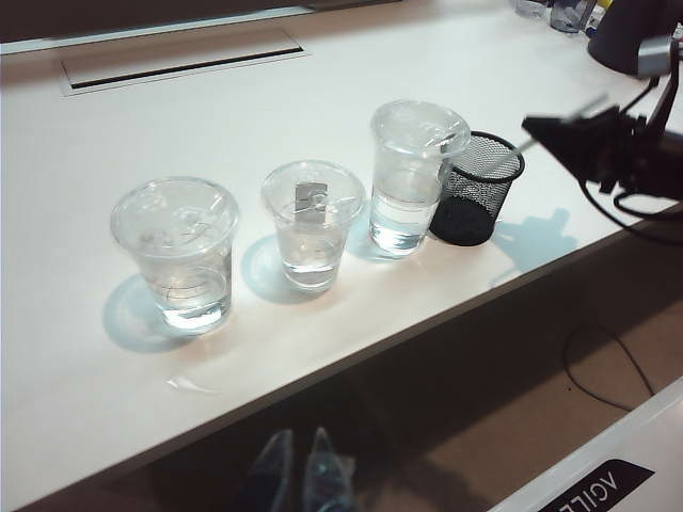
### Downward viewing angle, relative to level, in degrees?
47

